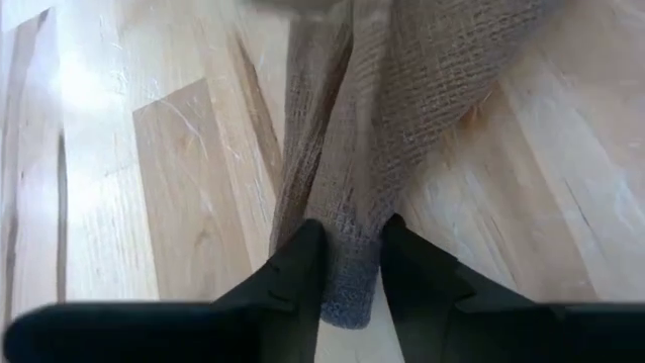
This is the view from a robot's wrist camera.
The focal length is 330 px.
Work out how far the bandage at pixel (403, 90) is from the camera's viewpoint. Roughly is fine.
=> 100 mm
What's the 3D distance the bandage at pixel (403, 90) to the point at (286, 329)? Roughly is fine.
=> 79 mm
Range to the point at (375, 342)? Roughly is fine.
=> 104 mm
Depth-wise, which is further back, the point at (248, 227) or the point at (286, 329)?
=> the point at (248, 227)
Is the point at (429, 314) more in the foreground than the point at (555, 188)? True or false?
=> true
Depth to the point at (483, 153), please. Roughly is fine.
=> 111 mm
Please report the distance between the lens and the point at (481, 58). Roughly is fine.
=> 99 mm
